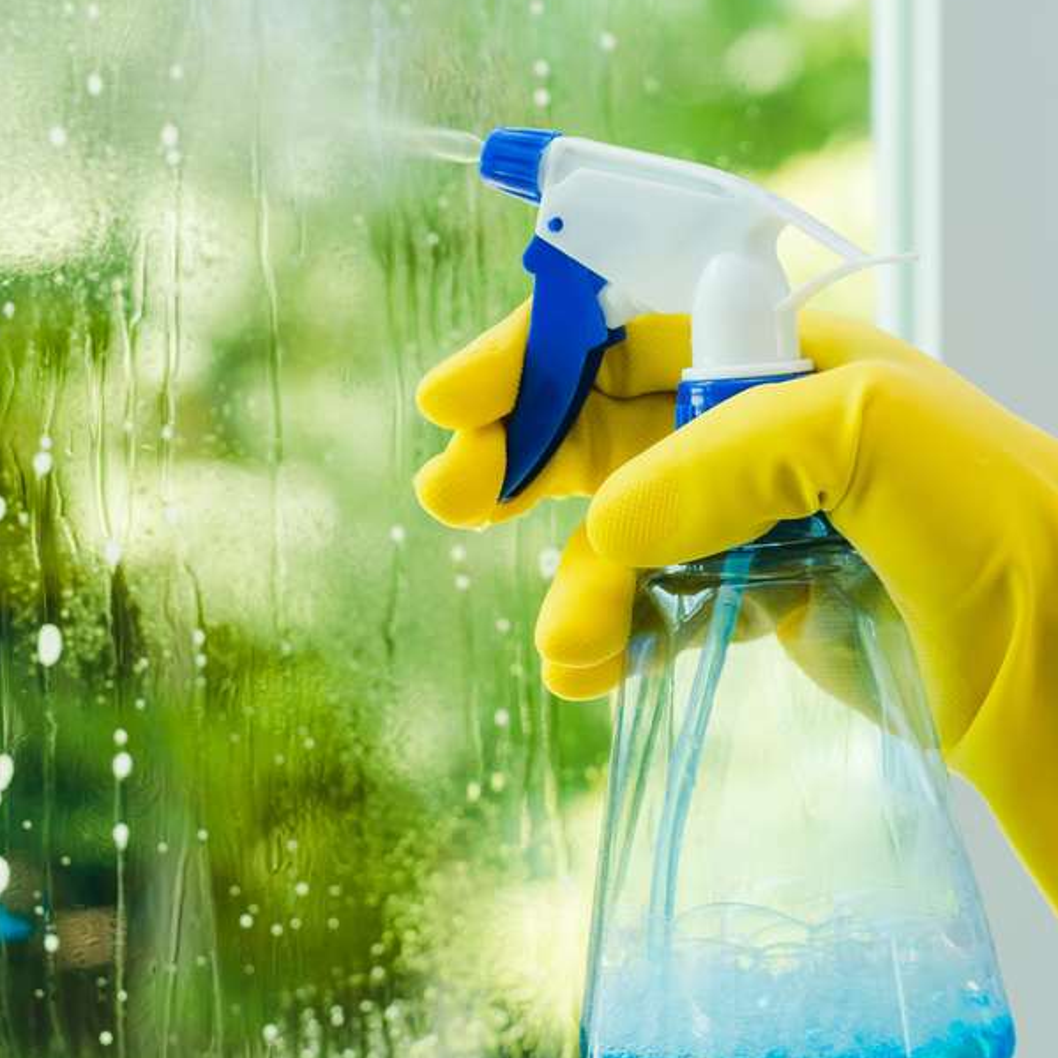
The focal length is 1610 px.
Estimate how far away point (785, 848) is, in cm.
34.3
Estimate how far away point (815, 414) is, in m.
0.311
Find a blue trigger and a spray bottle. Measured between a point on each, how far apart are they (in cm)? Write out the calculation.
Blue trigger: pixel (555, 361), depth ≈ 35.9 cm
Spray bottle: pixel (755, 767), depth ≈ 34.9 cm
Difference in the image plane ≈ 9.8 cm
Depth difference = 35.9 - 34.9 = 1.0 cm
Total distance = √(difference in the image plane² + depth difference²) = √(9.8² + 1.0²) = 9.9 cm
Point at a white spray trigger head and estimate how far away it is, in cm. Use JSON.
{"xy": [686, 248], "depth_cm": 33.7}
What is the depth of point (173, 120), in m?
0.447
